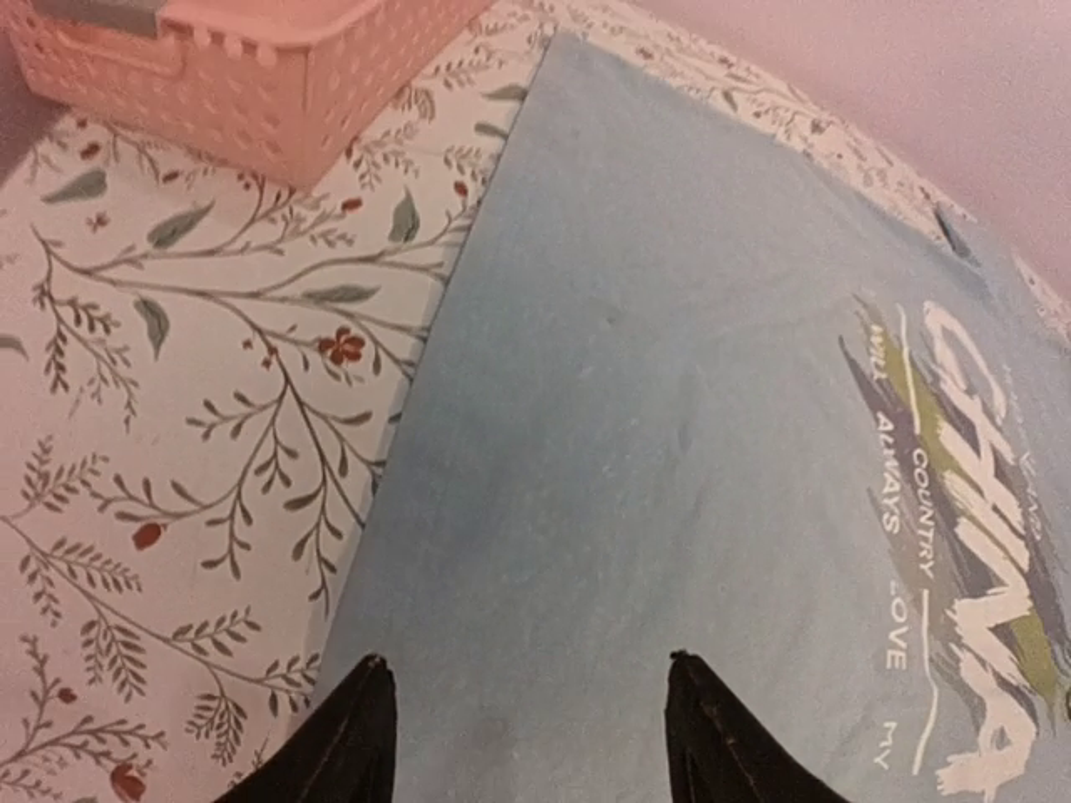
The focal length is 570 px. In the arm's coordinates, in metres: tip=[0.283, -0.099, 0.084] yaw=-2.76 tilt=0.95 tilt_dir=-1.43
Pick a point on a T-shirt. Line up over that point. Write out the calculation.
T-shirt: at (727, 419)
Where the gripper would land: (451, 671)
Error right in the picture ≈ 0.113 m
Error up in the picture ≈ 0.100 m
Picture right, in the arm's axes = (cos(yaw), sin(yaw)) = (cos(-2.76), sin(-2.76)) = (-0.928, -0.372)
Picture up, in the arm's axes = (-sin(yaw), cos(yaw)) = (0.372, -0.928)
Move = error right × picture right + error up × picture up = 0.113 × (-0.928, -0.372) + 0.100 × (0.372, -0.928) = (-0.068, -0.135) m
New position = tip + move = (0.283, -0.099) + (-0.068, -0.135) = (0.215, -0.234) m
Distance to move = √((-0.068)² + (-0.135)²) = 0.151 m
Already lined up (within 0.02 m)? 0.151 ≥ 0.02, so no
